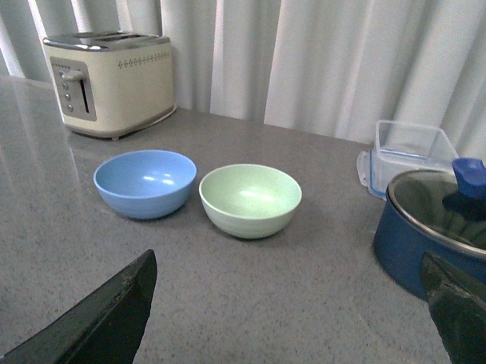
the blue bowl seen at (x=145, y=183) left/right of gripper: Left
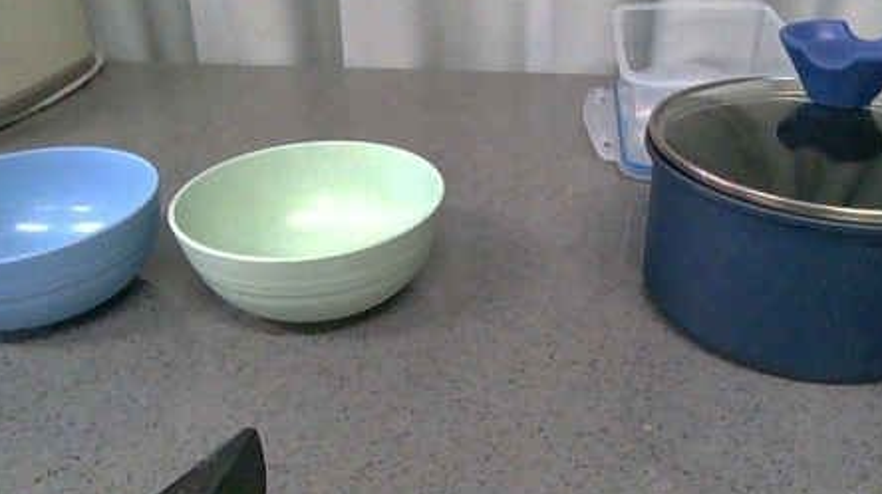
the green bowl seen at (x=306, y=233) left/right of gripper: Left
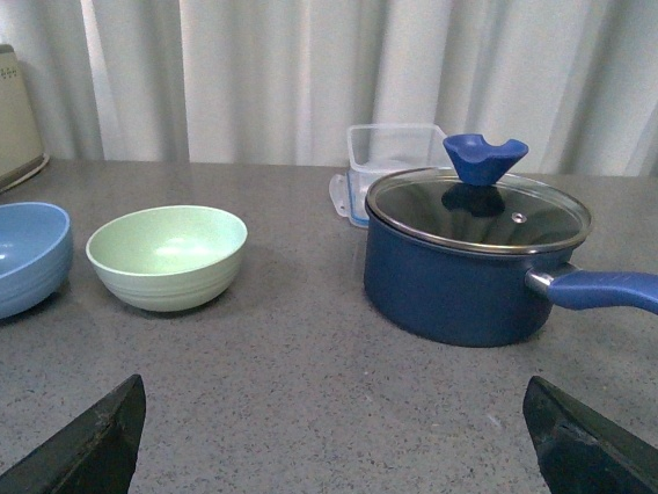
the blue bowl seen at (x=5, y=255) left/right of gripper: Left
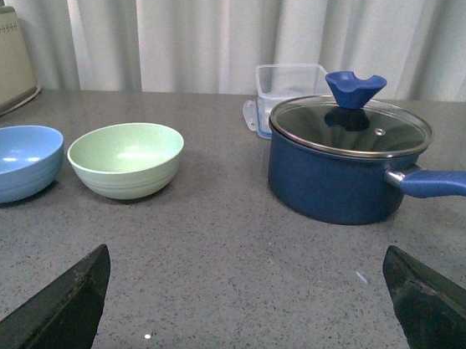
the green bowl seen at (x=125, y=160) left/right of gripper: Left
